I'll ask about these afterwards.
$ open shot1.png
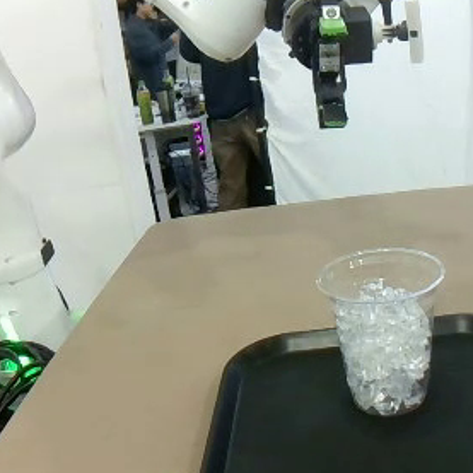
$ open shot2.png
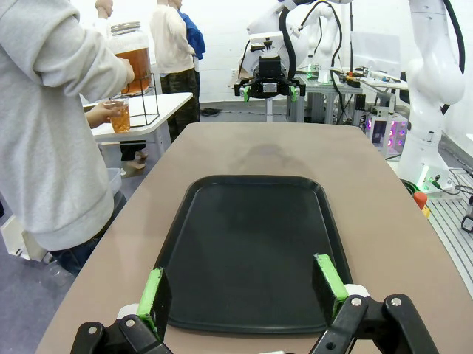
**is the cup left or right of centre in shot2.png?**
left

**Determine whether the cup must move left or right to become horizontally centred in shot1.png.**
left

